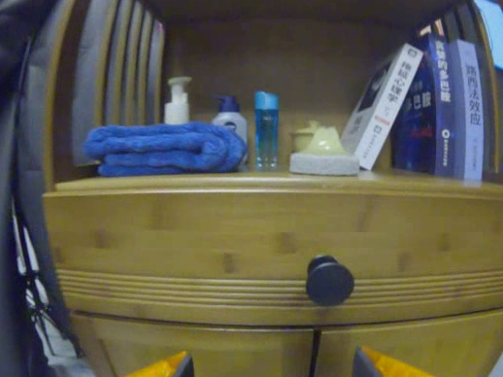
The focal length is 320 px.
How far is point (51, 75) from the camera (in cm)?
22.1
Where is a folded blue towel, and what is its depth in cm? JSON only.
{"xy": [164, 147], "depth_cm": 30.2}
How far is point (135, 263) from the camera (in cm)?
27.2
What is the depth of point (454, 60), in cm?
34.6
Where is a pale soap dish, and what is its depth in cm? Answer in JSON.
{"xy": [323, 154], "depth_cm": 30.0}
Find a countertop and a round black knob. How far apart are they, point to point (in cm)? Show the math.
Countertop: pixel (285, 184), depth: about 26.1 cm
Round black knob: pixel (330, 281), depth: about 23.8 cm
Offset across the image: about 9.6 cm
Depth offset = 26.1 - 23.8 = 2.3 cm
Straight-line distance = sqrt(offset across the image^2 + depth offset^2) = sqrt(9.6^2 + 2.3^2) = 9.9 cm
